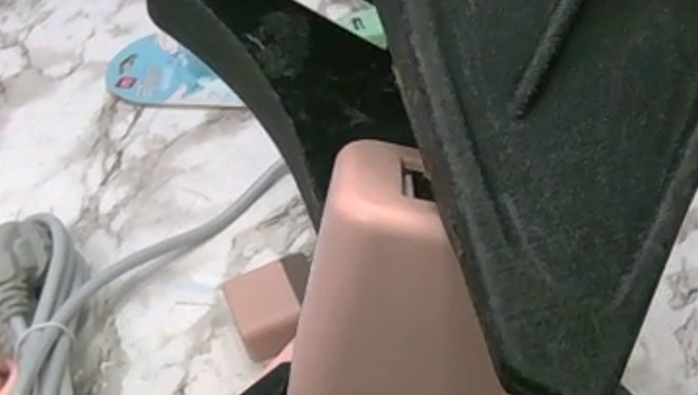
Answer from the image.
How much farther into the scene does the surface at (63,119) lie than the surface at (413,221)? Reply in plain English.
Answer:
Just about 48.5 cm.
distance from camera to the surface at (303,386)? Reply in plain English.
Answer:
It's about 11.1 cm away.
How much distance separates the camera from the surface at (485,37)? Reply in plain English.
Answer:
10.2 cm, roughly.
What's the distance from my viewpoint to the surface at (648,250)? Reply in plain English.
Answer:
Somewhere near 9.2 cm.
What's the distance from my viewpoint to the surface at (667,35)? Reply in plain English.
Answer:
Looks like 10.5 cm.
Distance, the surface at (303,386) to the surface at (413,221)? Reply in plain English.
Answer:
My estimate is 2.8 cm.
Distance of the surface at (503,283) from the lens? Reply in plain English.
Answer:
That's 9.0 cm.
